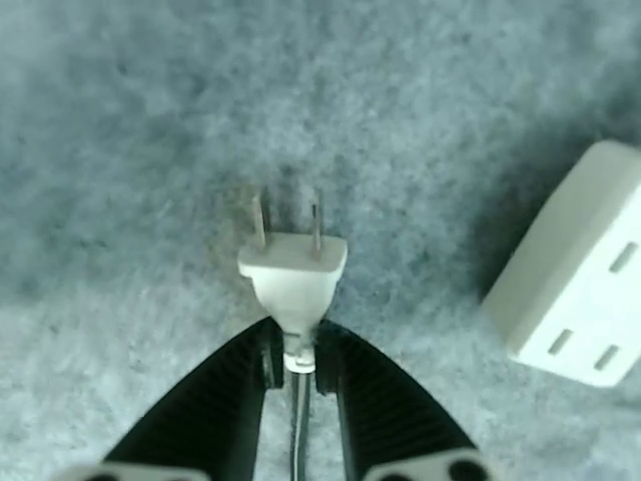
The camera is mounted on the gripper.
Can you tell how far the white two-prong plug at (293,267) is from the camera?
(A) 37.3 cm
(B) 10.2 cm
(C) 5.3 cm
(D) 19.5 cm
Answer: B
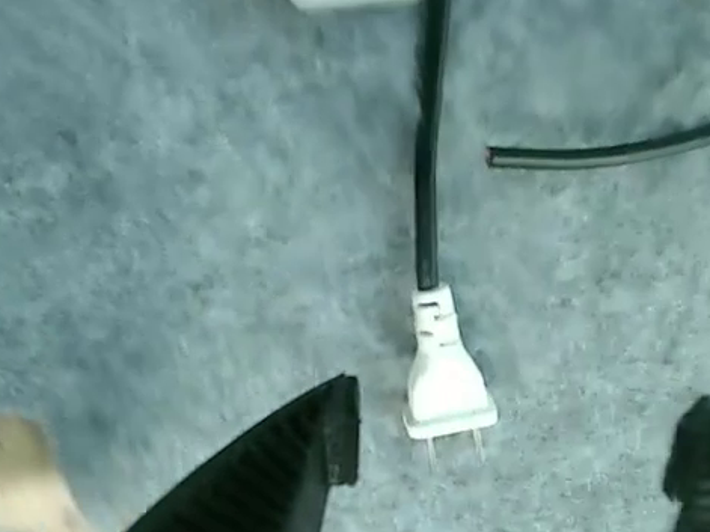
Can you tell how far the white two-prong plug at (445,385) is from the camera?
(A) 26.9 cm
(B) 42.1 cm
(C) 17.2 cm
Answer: C
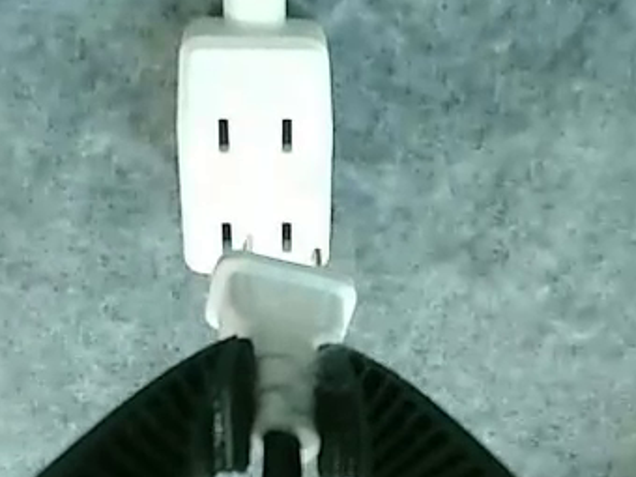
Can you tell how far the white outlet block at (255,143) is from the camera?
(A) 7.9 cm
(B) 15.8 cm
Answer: B
